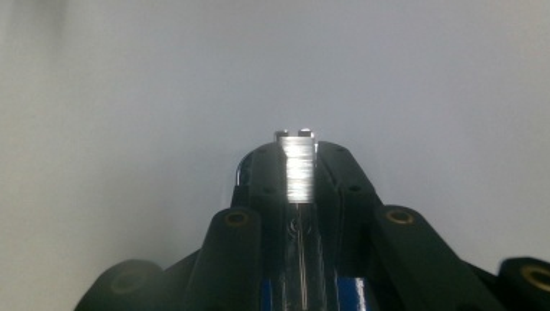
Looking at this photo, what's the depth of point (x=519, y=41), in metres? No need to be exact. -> 0.17 metres or so.
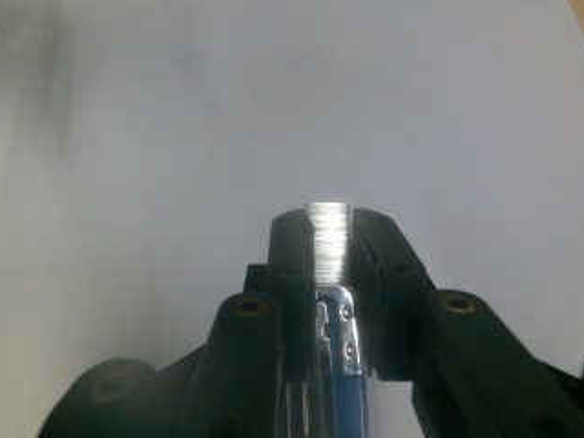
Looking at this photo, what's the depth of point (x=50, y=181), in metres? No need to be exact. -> 0.25 metres or so.
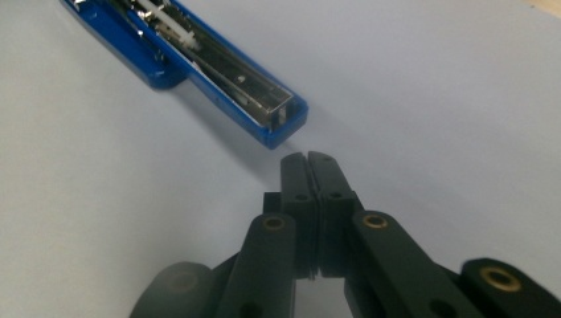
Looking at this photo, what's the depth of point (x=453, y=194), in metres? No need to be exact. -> 0.14 metres or so.
